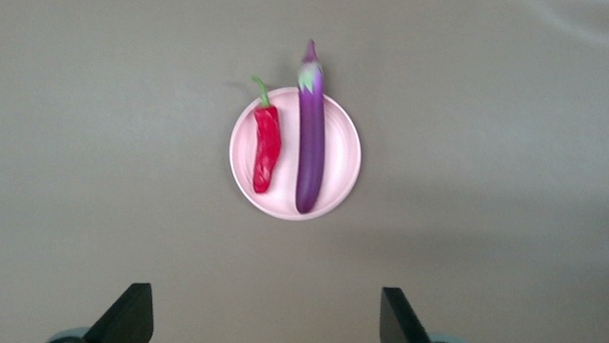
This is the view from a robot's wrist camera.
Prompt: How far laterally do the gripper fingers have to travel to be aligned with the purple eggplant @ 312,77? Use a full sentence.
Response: In the left-right direction, the purple eggplant @ 312,77 is displaced from the claw by 1.5 inches right.

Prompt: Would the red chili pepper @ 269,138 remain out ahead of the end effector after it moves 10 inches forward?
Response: yes

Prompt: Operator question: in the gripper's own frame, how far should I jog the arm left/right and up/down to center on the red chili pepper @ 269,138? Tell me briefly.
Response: The gripper should go 0.9 inches left and 2.4 inches up.

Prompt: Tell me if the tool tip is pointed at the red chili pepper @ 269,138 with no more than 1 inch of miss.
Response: no

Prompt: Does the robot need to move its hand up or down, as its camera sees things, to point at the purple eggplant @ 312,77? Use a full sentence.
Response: Aiming the end effector at the purple eggplant @ 312,77 requires, in the camera image, a move up.

